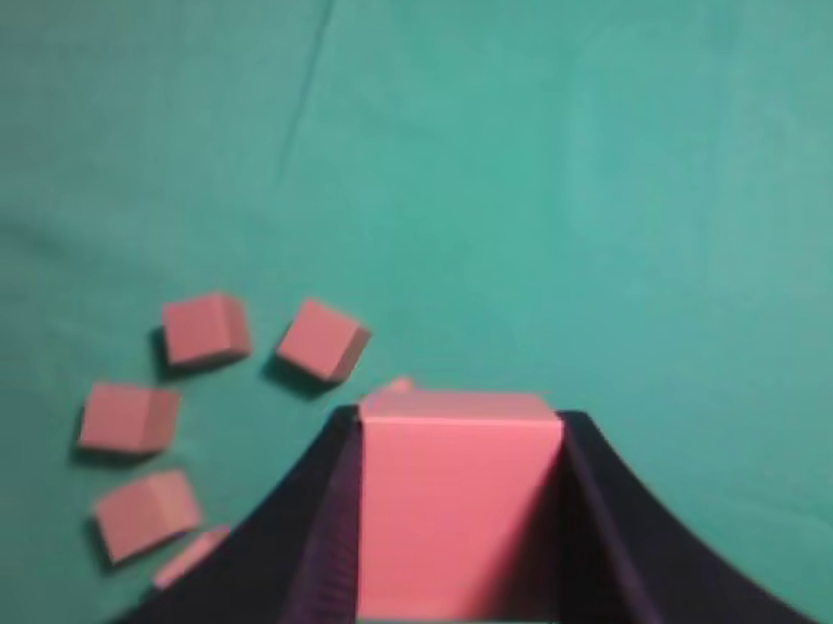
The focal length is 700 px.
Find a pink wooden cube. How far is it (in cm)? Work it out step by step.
Pixel: (154, 508)
Opposite edges: (132, 481), (160, 543)
Apparent span = sqrt((160 - 132)^2 + (543 - 481)^2) = 68 px
Real span ≈ 3.0 cm
Distance = focal length * real span / apparent span = 700 * 3.0 / 68 = 30.9 cm
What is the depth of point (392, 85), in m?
0.397
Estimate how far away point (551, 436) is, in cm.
10.9
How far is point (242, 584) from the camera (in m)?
0.071
